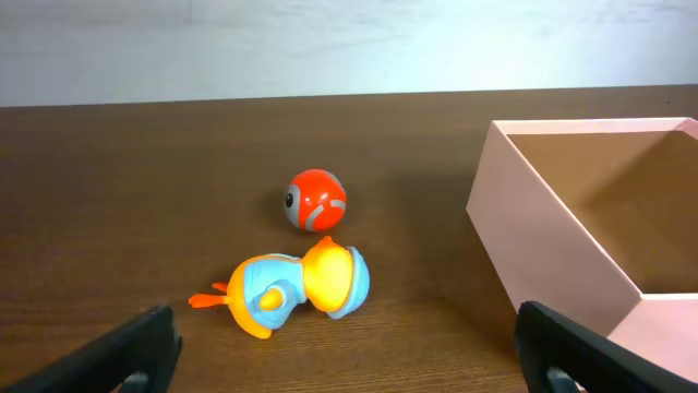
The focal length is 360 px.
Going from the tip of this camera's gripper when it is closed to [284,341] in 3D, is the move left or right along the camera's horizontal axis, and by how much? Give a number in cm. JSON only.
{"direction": "left", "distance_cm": 4.8}

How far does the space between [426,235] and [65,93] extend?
61.7cm

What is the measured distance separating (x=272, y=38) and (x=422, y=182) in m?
0.343

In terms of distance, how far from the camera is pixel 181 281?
0.298 m

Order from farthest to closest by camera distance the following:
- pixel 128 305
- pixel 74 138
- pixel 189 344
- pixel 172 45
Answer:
pixel 172 45, pixel 74 138, pixel 128 305, pixel 189 344

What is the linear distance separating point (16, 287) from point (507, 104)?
0.658m

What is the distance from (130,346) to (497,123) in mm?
307

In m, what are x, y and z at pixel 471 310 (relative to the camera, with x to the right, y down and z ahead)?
(0.095, 0.089, 0.277)

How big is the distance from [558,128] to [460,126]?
8.54 inches

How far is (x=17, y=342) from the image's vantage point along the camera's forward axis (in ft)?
0.835

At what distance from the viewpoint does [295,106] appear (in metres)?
0.573

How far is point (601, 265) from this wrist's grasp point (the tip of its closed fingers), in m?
0.164

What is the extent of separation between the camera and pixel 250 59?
0.569 meters

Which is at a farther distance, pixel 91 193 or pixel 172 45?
pixel 172 45

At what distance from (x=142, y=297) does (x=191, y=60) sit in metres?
0.416

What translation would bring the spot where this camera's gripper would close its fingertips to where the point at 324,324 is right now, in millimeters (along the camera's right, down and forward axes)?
(-19, 62, 172)

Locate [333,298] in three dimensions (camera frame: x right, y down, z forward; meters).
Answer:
(-0.012, 0.071, 0.248)

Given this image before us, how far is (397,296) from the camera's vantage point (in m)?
0.287

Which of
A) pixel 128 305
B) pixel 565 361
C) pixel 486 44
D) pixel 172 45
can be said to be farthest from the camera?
pixel 486 44

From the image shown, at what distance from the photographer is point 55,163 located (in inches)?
17.35

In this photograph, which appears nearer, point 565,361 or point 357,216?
point 565,361

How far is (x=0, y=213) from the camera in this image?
0.366m

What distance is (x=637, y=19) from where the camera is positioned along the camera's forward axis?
1.955 ft

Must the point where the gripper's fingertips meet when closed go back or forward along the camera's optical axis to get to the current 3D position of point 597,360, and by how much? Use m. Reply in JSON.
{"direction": "back", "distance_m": 0.030}

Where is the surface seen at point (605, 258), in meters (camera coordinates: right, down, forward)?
(0.136, 0.032, 0.187)

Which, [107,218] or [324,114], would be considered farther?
[324,114]

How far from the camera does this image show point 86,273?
0.998 ft
